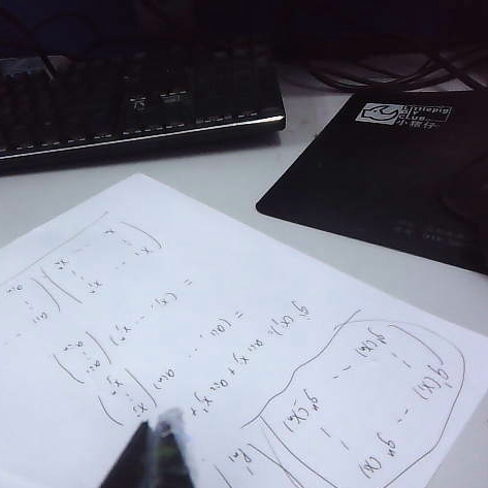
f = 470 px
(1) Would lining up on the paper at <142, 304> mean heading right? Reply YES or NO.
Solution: NO
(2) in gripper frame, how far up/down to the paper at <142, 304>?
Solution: 9.5 cm down
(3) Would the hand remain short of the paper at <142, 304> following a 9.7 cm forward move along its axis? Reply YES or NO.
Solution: YES
